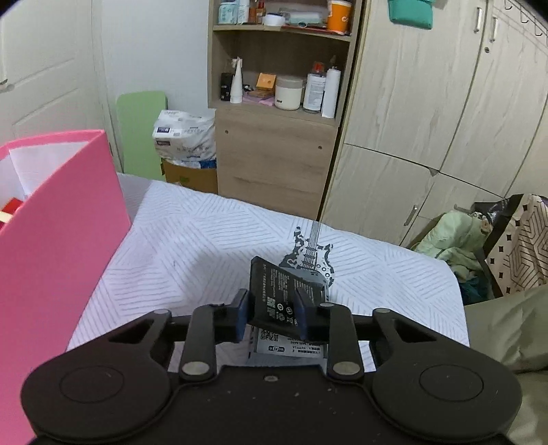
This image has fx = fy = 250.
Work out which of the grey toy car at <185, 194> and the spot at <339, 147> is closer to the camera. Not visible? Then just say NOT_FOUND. NOT_FOUND
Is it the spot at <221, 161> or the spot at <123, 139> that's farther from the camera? The spot at <123, 139>
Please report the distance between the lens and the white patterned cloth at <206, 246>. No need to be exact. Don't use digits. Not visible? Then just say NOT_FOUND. Twenty-four centimetres
